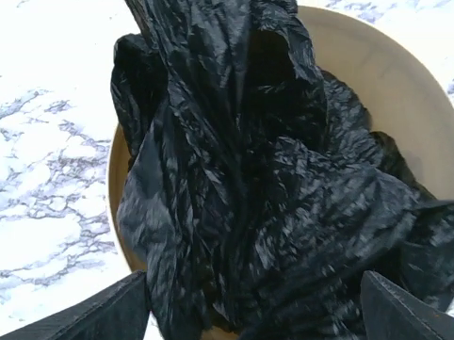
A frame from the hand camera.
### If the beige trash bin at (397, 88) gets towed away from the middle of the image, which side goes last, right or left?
left

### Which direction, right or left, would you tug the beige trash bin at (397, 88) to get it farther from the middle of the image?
right

